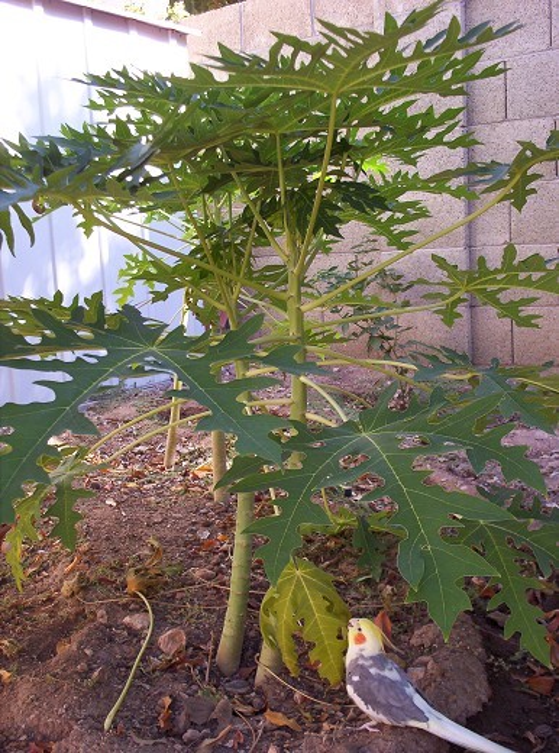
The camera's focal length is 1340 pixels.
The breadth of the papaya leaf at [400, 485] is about 0.43 m.
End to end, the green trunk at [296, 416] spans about 0.75 m.
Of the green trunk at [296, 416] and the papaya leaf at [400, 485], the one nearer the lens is the papaya leaf.
